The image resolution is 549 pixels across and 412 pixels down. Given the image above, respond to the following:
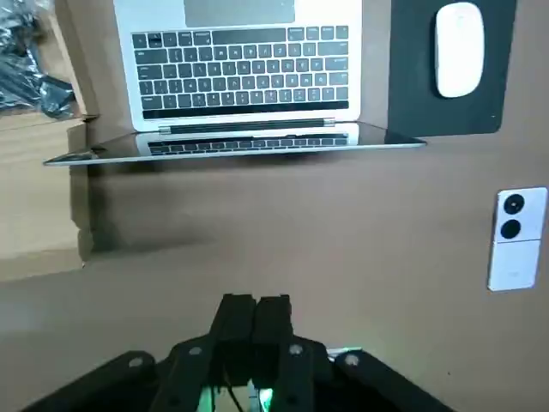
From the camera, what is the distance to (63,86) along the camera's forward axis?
15.95 inches

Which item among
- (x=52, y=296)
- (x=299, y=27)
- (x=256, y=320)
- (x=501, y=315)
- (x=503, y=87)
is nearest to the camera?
(x=256, y=320)

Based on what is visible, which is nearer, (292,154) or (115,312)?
(292,154)

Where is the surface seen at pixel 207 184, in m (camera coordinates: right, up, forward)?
(-0.099, 0.035, 0.471)

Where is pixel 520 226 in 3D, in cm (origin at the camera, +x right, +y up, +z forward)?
(37.4, -2.6, 50.6)

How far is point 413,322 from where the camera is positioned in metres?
0.546

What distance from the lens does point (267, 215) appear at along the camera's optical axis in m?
0.487

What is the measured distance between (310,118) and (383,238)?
21.0cm

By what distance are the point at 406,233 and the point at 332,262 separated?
0.120 m

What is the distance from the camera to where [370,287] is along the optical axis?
52.5 cm

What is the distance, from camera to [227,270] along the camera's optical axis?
1.665 ft

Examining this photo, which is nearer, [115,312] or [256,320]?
[256,320]

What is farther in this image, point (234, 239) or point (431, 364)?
point (431, 364)

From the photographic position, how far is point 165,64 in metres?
0.422

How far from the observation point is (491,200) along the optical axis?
495mm

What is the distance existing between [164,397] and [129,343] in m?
0.533

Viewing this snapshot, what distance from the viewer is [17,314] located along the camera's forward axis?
20.18 inches

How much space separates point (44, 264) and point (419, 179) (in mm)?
490

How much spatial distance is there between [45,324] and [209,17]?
0.519 metres

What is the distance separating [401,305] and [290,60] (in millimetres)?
410

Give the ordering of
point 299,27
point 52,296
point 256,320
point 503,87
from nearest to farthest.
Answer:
point 256,320 → point 299,27 → point 503,87 → point 52,296

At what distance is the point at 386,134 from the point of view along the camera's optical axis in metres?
0.318

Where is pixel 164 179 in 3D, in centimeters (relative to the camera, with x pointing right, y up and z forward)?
(-15.9, 4.2, 46.6)
